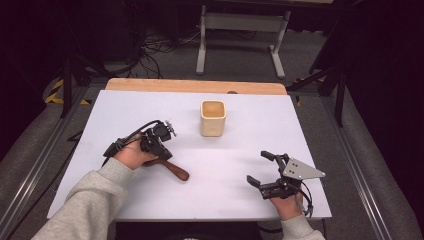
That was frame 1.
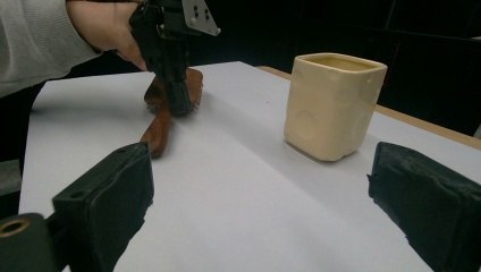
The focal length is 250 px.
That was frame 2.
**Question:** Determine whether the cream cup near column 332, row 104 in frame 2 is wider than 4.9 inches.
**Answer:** no

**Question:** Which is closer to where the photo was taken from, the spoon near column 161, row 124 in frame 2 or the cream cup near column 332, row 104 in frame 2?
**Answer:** the cream cup

